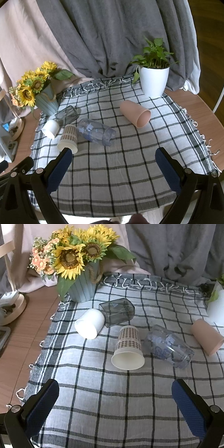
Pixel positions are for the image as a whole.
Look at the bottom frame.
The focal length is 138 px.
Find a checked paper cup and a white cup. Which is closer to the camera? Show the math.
Checked paper cup: pixel (128, 349), depth: about 28.9 cm
White cup: pixel (90, 326), depth: about 35.0 cm
Compare the depths: 28.9 < 35.0
Closer to the camera: checked paper cup
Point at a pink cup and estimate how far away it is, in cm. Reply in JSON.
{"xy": [207, 336], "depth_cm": 33.8}
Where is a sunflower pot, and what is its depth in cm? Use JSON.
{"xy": [81, 287], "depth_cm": 43.1}
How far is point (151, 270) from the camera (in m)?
0.555
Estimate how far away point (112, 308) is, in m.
0.459
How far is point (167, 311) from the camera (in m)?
0.471
